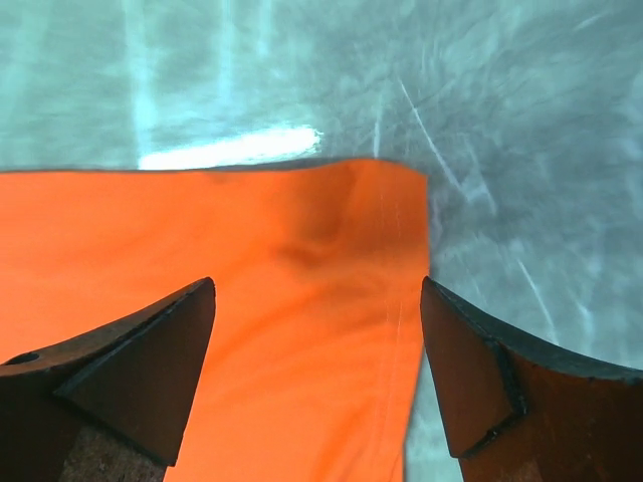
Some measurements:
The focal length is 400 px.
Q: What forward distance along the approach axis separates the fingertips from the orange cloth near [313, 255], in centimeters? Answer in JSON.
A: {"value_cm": 3.4}
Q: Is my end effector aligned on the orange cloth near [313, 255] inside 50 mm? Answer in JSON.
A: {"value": true}
